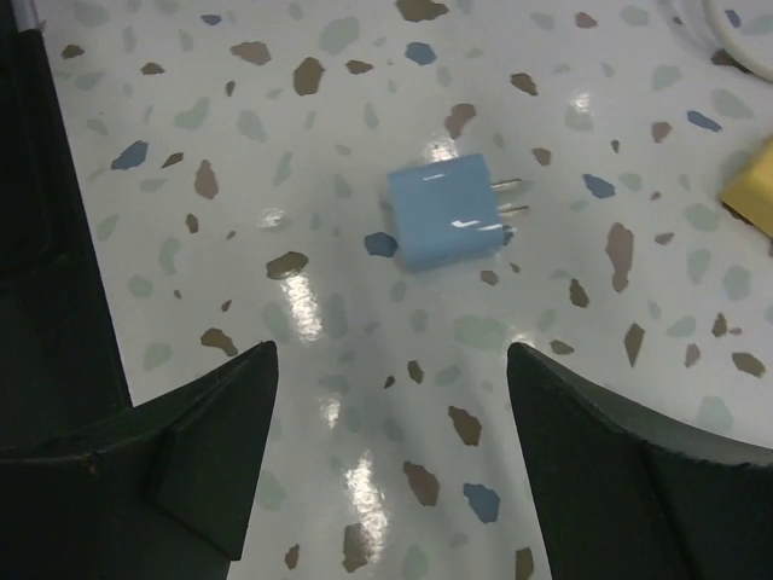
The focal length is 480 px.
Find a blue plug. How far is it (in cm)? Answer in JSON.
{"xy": [443, 215], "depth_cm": 19.4}
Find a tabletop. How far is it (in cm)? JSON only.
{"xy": [181, 241], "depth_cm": 23.0}
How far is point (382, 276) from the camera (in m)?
0.22
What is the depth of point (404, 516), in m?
0.20
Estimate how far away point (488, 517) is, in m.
0.20
